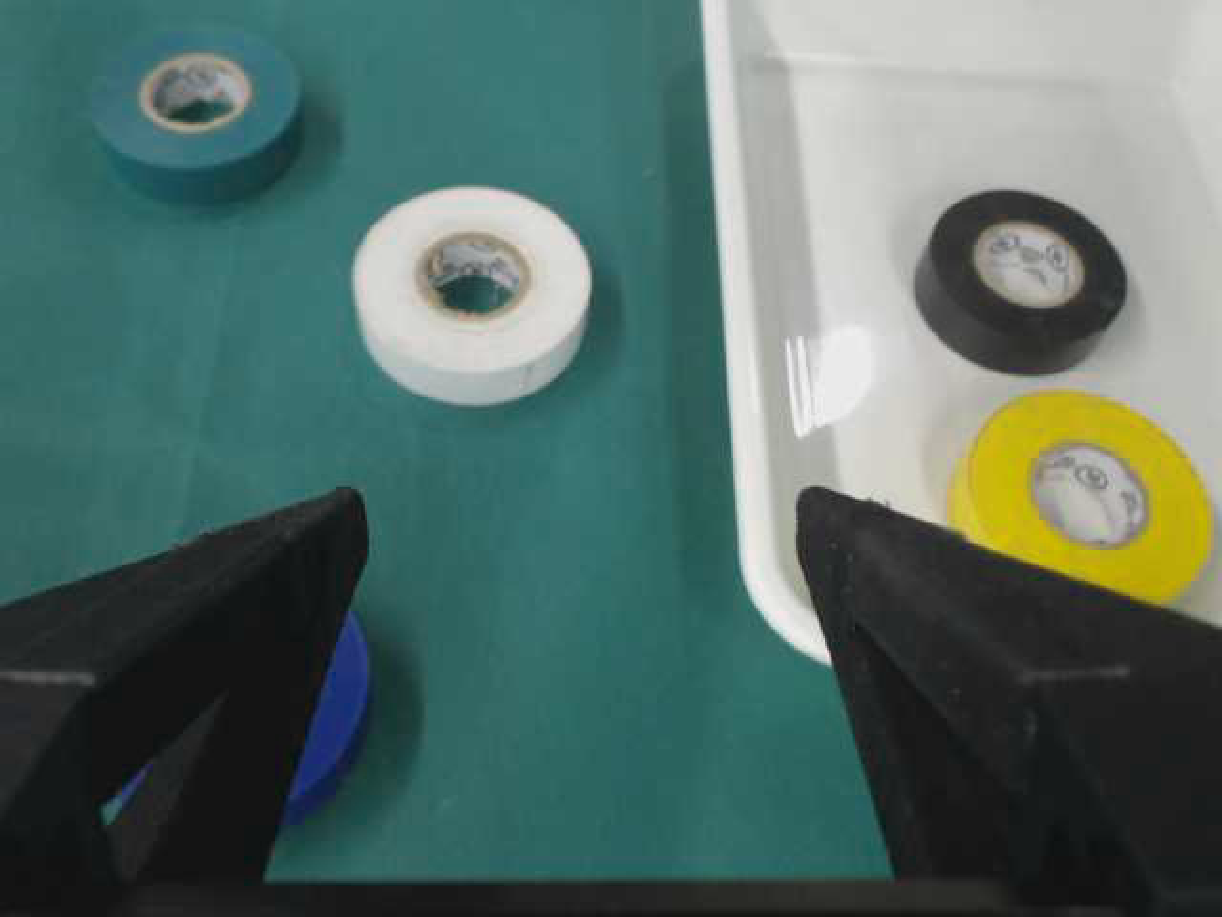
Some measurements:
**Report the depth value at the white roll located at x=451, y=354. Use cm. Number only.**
37.9

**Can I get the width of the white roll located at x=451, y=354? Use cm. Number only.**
7.3

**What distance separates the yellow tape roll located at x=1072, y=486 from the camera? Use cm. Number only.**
38.1

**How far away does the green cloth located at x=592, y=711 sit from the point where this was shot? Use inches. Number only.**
13.4

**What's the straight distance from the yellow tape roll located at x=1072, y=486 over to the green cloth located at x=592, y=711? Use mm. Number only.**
164

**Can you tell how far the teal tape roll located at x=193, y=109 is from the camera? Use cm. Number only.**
44.2

